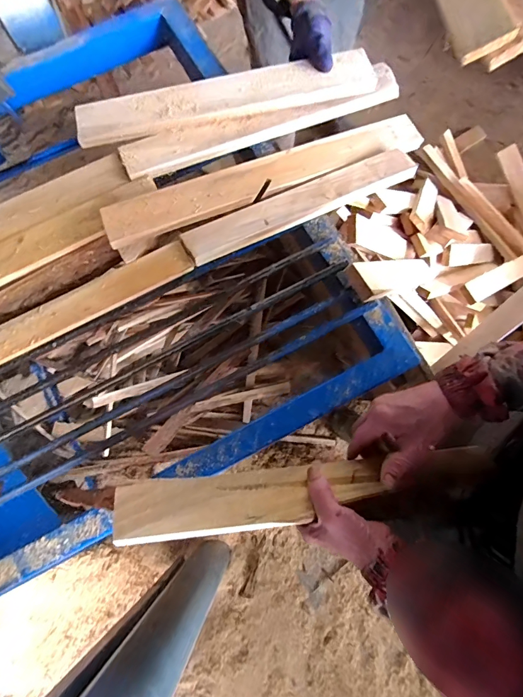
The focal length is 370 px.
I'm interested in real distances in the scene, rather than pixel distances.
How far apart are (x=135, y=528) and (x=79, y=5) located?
5.989 ft

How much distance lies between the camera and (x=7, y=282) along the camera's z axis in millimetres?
561

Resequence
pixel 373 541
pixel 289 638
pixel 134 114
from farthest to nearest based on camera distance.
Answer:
pixel 289 638 > pixel 134 114 > pixel 373 541

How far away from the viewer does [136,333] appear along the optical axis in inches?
48.02

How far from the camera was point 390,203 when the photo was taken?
1033 millimetres

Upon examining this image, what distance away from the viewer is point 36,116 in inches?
68.61

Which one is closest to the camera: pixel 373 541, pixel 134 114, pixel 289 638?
pixel 373 541

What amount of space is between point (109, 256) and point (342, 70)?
0.482 meters

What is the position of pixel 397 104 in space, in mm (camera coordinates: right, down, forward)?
(641, -1153, 1805)

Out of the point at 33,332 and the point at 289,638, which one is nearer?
the point at 33,332

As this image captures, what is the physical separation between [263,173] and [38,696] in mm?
1537

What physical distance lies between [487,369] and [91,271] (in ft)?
1.798

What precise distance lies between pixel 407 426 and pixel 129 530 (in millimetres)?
331

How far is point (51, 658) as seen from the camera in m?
0.987

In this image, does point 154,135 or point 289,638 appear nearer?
point 154,135

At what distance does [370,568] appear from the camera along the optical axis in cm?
39.4

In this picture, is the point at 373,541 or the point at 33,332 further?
the point at 33,332

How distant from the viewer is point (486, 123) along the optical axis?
1743mm

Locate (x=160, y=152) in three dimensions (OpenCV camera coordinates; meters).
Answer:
(-0.167, -0.324, 0.618)

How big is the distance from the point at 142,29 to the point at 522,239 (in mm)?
1192

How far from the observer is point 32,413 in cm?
116.5

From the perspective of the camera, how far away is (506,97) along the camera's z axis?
1755mm

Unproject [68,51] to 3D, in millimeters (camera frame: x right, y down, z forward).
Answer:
(-377, -578, 729)
